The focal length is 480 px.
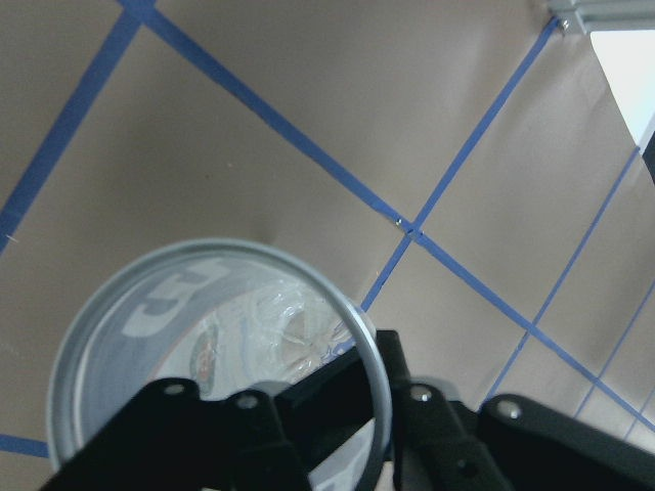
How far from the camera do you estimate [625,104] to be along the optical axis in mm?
487

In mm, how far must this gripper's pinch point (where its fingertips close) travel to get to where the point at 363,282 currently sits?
217

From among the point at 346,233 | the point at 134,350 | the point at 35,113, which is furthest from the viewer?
the point at 346,233

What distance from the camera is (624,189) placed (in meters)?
0.540

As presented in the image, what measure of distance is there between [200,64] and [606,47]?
1.245ft

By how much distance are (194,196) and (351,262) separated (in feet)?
0.429

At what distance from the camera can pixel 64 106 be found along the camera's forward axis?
0.233 m

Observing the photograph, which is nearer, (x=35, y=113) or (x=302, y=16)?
(x=35, y=113)

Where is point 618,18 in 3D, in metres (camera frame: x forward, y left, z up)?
(0.374, -0.222, 0.177)

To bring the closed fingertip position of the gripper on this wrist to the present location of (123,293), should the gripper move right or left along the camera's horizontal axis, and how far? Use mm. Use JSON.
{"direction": "left", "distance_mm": 89}

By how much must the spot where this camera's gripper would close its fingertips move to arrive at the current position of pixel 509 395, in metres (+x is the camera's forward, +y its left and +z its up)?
(-0.046, -0.029, 0.003)

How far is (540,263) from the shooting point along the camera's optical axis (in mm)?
500

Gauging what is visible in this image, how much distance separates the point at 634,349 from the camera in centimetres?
70.5

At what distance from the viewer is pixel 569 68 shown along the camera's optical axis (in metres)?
0.422

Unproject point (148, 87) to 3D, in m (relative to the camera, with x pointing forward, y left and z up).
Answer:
(0.250, 0.098, 0.082)

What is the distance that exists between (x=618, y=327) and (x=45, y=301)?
0.677 meters

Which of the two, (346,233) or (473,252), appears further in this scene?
(473,252)

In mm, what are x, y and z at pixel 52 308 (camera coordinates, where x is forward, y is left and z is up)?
(261, 155, -35)

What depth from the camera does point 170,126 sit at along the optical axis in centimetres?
26.2

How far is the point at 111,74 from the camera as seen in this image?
0.239m

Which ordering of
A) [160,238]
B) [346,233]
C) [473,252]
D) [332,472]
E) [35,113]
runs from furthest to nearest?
[473,252] > [346,233] > [160,238] > [35,113] > [332,472]

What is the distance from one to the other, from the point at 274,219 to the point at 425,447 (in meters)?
0.237

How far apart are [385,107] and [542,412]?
26.2cm

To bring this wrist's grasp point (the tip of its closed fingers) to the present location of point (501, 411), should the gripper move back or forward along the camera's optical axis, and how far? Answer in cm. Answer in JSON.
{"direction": "back", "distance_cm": 5.3}

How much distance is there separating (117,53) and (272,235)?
138mm

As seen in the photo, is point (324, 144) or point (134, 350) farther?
point (324, 144)

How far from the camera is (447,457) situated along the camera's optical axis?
85 mm
